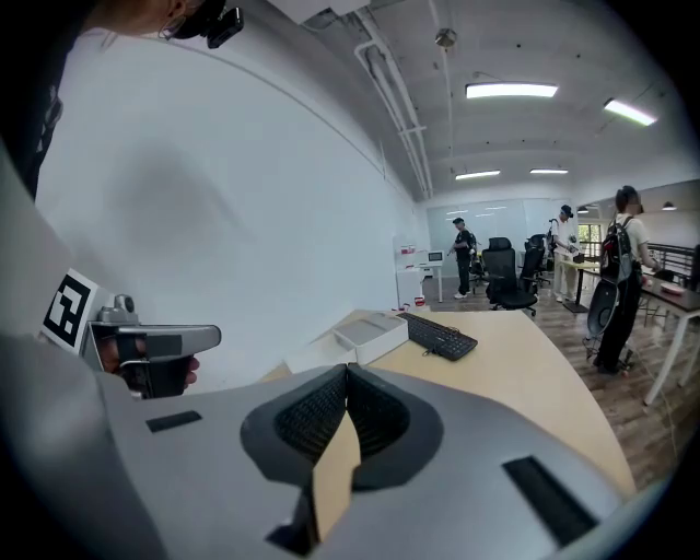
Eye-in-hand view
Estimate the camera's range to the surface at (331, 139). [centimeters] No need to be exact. 95 cm
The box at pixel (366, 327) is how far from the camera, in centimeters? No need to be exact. 64 cm
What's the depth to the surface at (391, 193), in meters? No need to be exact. 2.16 m
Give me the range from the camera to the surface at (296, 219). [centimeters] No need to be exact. 72 cm
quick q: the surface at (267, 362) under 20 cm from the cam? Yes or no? No
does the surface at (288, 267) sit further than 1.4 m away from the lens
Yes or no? No
